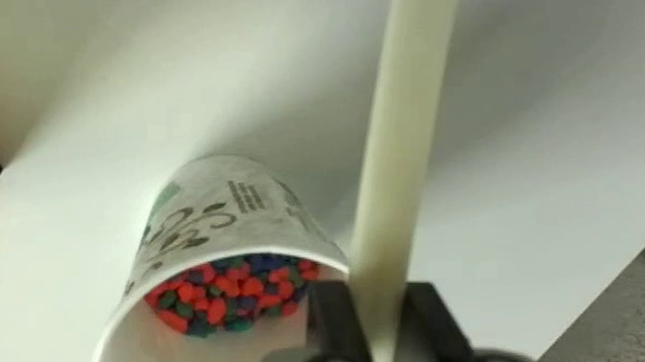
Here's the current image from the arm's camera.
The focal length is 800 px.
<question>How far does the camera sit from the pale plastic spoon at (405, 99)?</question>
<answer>The pale plastic spoon at (405, 99) lies at roughly 15.5 centimeters from the camera.</answer>
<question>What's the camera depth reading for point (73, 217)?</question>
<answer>From where the picture was taken, point (73, 217) is about 30.6 centimeters away.</answer>
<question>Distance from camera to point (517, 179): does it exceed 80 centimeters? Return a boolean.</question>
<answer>false</answer>
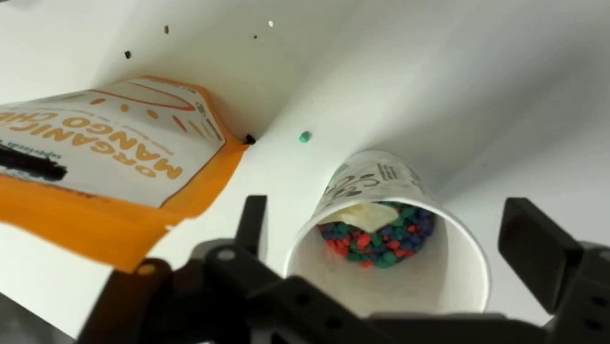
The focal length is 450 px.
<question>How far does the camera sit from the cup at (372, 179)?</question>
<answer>The cup at (372, 179) lies at roughly 22.2 centimeters from the camera.</answer>
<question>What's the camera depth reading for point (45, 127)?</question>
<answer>From where the picture was taken, point (45, 127) is about 16.7 centimeters away.</answer>
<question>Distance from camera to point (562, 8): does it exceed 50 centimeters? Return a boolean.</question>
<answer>false</answer>
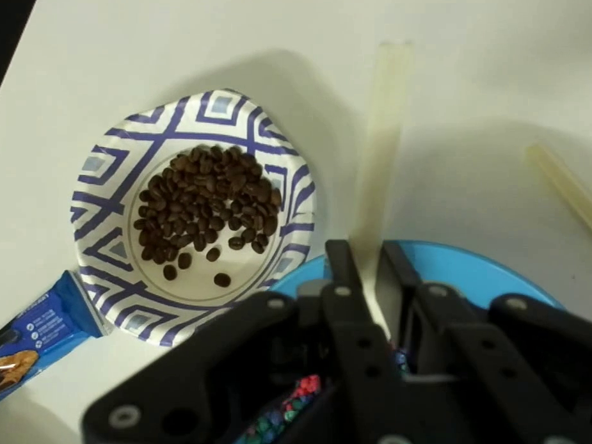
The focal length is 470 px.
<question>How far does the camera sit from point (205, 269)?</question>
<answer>Point (205, 269) lies at roughly 29.1 centimeters from the camera.</answer>
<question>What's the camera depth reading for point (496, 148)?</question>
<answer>From where the picture was taken, point (496, 148) is about 27.5 centimeters away.</answer>
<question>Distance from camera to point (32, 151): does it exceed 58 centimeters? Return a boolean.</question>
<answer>false</answer>
